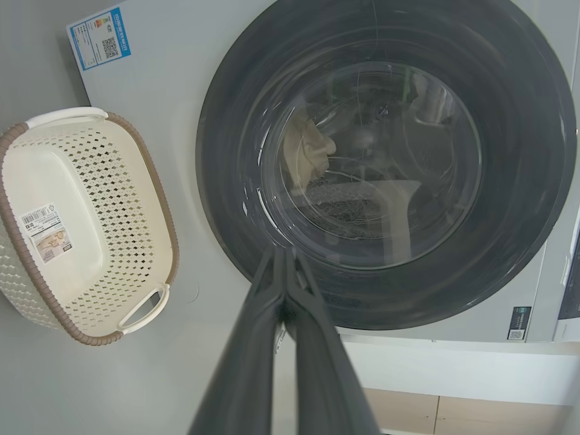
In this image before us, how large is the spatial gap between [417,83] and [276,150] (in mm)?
218

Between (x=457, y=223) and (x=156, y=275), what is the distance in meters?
0.489

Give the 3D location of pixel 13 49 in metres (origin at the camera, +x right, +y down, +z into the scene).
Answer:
(-0.416, -0.253, 0.405)

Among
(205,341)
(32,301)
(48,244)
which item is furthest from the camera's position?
(205,341)

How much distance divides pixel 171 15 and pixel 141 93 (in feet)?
0.424

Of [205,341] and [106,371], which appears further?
[205,341]

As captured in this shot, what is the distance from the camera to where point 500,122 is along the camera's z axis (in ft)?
1.203

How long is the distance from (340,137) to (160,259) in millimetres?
374

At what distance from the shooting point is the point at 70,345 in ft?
1.556

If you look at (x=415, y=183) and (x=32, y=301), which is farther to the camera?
(x=415, y=183)

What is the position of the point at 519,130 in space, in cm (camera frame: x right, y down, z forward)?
(28.1, -10.6, 36.0)

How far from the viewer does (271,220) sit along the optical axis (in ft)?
1.614

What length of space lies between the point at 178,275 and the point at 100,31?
0.453 m

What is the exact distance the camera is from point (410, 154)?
1.416ft

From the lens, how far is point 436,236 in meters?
0.449

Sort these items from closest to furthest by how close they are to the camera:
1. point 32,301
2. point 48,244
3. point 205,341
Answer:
point 32,301 < point 48,244 < point 205,341

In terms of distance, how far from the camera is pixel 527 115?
352 millimetres

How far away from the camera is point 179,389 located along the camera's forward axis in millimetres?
737

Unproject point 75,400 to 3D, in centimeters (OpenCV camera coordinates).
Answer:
(-35.9, 30.7, 47.6)

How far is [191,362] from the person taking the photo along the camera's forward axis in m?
0.793

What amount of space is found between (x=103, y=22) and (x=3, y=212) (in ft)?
1.129

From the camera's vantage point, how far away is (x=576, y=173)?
0.359 metres

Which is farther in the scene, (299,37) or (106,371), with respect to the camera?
(106,371)
